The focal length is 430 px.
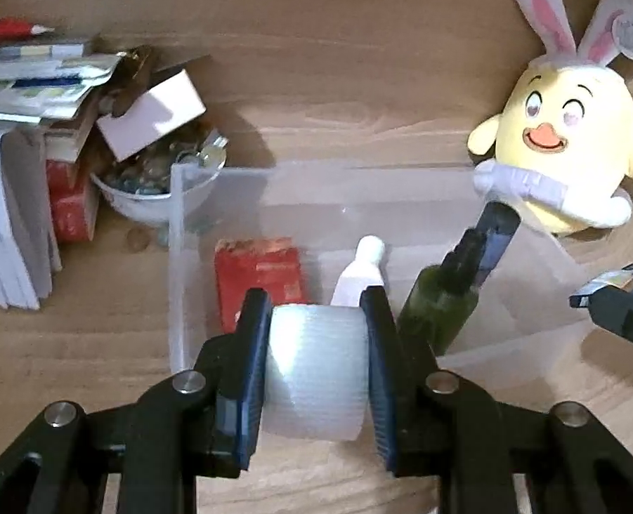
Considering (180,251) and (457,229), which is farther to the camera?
(457,229)

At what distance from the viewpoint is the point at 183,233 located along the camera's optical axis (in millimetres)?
224

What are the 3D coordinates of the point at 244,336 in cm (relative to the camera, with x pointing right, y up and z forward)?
(-1.6, -1.8, 9.5)

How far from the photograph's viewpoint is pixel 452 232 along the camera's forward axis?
1.224 feet

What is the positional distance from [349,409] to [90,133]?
0.271m

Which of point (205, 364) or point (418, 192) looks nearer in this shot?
point (205, 364)

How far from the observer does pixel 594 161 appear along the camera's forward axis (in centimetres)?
32.6

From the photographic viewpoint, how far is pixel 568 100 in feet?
1.073

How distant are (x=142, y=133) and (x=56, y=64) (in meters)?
0.081

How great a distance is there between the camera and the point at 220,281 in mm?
268

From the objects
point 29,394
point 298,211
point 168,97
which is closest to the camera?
point 29,394

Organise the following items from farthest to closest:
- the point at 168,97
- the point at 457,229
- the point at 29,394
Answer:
the point at 457,229 → the point at 168,97 → the point at 29,394

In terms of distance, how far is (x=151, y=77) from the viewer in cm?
26.0

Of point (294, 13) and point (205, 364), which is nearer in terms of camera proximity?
point (205, 364)

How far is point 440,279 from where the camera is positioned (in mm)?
247

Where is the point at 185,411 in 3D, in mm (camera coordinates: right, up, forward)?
(-23, -28, 72)

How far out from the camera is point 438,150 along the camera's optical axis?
0.462 metres

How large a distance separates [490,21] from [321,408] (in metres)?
0.415

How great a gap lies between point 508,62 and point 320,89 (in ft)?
0.709

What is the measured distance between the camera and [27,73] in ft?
0.645

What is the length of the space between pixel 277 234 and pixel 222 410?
9.82 inches

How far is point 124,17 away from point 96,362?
0.253 meters

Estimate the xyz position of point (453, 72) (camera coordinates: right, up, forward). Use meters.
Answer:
(0.141, 0.184, 0.395)
